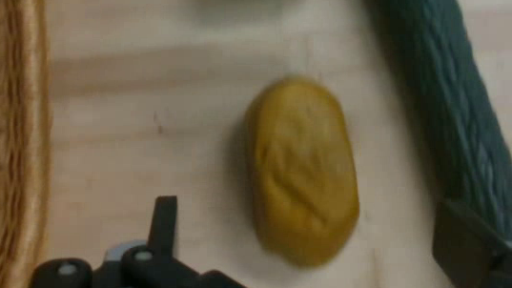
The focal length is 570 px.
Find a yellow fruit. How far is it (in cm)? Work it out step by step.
Pixel: (300, 154)
Opposite edges: (293, 79), (312, 265)
Span in the image = √((312 - 293)² + (265 - 79)²) = 187 px
Physical span ≈ 9.1 cm
Distance from the camera = focal length · physical span / span in the image = 570 · 9.1 / 187 = 27.7 cm
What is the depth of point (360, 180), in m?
0.309
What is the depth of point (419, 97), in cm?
29.4
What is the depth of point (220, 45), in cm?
33.2
